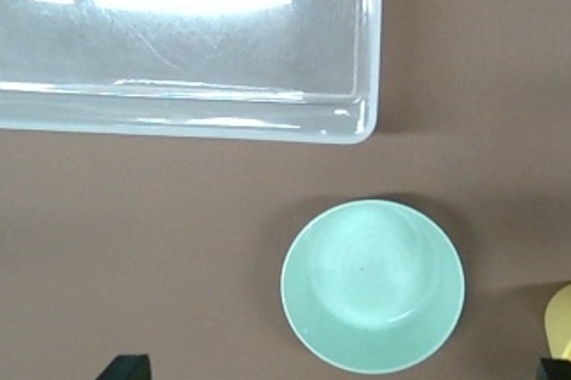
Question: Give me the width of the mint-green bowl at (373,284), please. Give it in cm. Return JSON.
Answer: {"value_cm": 12.0}

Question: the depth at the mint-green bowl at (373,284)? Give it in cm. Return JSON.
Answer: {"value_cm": 48.4}

